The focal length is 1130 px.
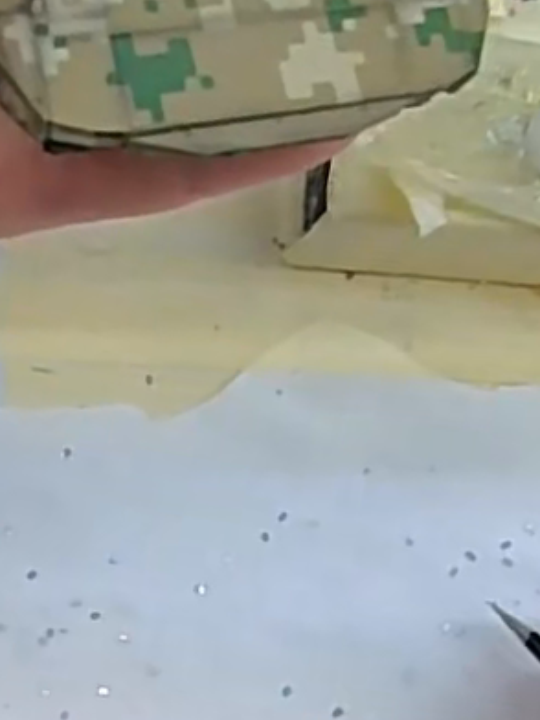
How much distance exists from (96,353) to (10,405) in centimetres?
1.9

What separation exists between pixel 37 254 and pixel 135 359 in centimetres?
2.6

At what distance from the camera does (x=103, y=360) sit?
211 millimetres

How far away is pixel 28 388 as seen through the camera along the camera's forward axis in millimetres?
208

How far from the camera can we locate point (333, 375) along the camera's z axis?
21.8 centimetres

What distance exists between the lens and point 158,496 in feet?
0.69

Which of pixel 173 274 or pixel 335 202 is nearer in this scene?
pixel 335 202

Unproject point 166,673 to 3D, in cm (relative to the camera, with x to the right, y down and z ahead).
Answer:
(-1.9, 5.8, 20.4)

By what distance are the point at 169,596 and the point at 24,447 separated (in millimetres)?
38

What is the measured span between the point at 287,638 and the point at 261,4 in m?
0.13

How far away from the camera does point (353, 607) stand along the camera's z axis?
0.21 m

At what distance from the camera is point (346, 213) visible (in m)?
0.19

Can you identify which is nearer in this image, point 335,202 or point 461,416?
point 335,202

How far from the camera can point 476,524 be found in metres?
0.22

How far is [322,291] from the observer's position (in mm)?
221

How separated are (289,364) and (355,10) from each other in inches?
4.15

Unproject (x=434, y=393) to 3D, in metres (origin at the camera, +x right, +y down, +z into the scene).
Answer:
(0.032, 0.007, 0.221)

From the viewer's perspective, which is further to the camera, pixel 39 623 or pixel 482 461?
pixel 482 461

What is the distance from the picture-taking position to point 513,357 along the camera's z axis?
0.742 feet

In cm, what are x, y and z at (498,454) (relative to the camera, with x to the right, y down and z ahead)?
(4.4, 1.9, 22.2)

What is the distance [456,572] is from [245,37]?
13.1 centimetres
